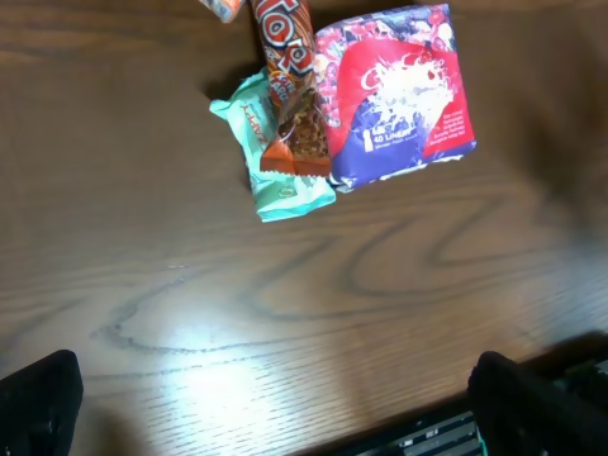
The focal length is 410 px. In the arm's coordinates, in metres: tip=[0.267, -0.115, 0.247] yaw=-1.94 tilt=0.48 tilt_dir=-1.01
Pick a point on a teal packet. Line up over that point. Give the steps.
Teal packet: pixel (290, 195)
Spot straight below the gripper: (178, 244)
Error right in the picture ≈ 0.081 m
Error up in the picture ≈ 0.042 m
Picture right, in the arm's axes = (cos(yaw), sin(yaw)) = (cos(-1.94), sin(-1.94)) = (-0.361, -0.933)
Picture up, in the arm's axes = (-sin(yaw), cos(yaw)) = (0.933, -0.361)
Move = error right × picture right + error up × picture up = 0.081 × (-0.361, -0.933) + 0.042 × (0.933, -0.361) = (0.010, -0.091) m
Target = tip + move = (0.267, -0.115) + (0.010, -0.091) = (0.277, -0.206) m
Distance to move = √(0.010² + (-0.091)²) = 0.092 m
Lined up before the move (within 0.02 m)? 0.092 ≥ 0.02, so no
